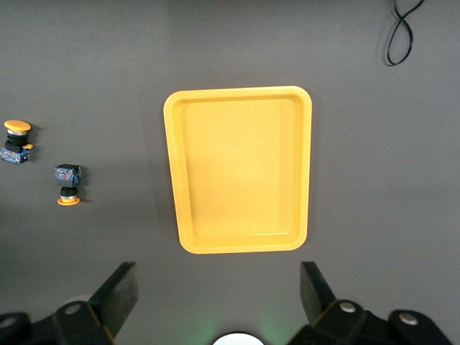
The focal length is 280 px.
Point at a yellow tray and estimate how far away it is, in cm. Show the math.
Position in the image: (238, 141)
Endpoints: (236, 88), (244, 251)
Apparent size = √((244 - 236)² + (251 - 88)²) = 163 px
Real size ≈ 33.3 cm
Depth = focal length × real size / apparent size = 280 × 33.3 / 163 = 57.2 cm
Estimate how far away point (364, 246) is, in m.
0.620
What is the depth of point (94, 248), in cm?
62.6
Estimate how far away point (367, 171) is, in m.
0.564
